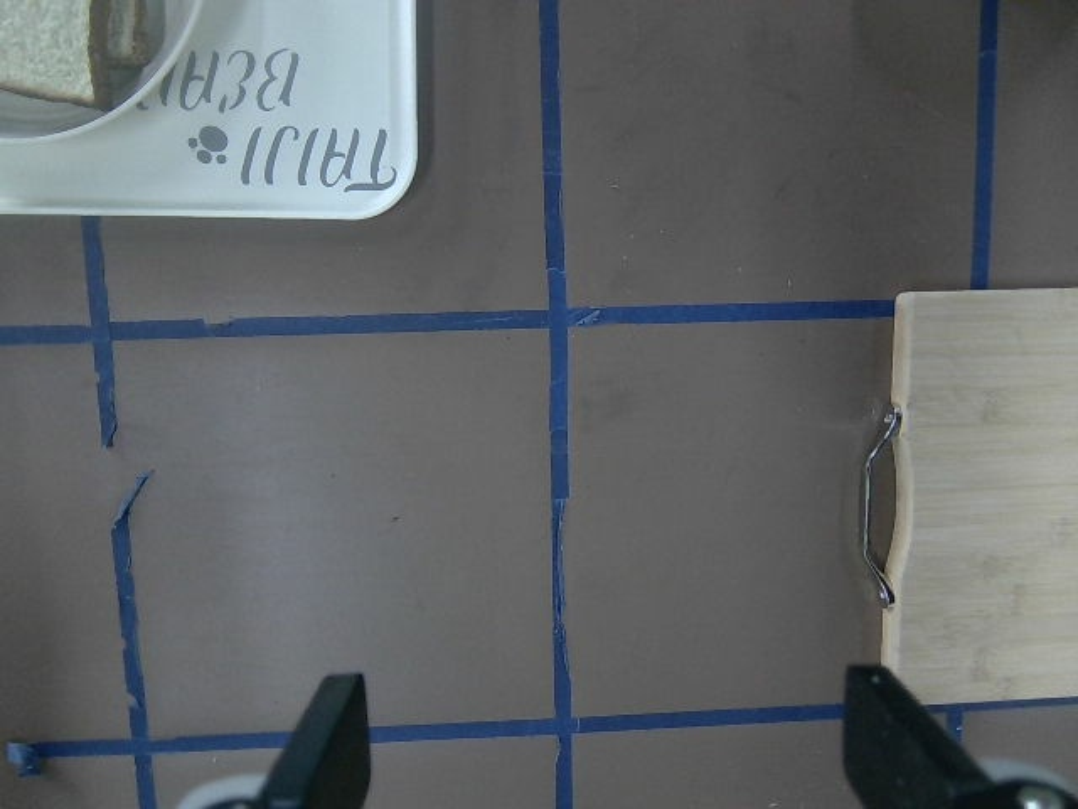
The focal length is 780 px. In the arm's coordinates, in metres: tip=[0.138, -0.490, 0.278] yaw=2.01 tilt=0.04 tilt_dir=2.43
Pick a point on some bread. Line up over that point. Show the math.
Bread: pixel (54, 41)
Going straight down, the gripper lands at: (545, 472)
Offset right in the picture: about -0.231 m
Offset up in the picture: about 0.217 m
Picture right, in the arm's axes = (cos(yaw), sin(yaw)) = (cos(2.01), sin(2.01)) = (-0.425, 0.905)
Picture up, in the arm's axes = (-sin(yaw), cos(yaw)) = (-0.905, -0.425)
Move = offset right * picture right + offset up * picture up = -0.231 * (-0.425, 0.905) + 0.217 * (-0.905, -0.425) = (-0.098, -0.301) m
Target = tip + move = (0.138, -0.490) + (-0.098, -0.301) = (0.040, -0.791) m
Distance to move = sqrt((-0.098)^2 + (-0.301)^2) = 0.317 m
Lined up to begin with (within 0.02 m)? 0.317 >= 0.02, so no
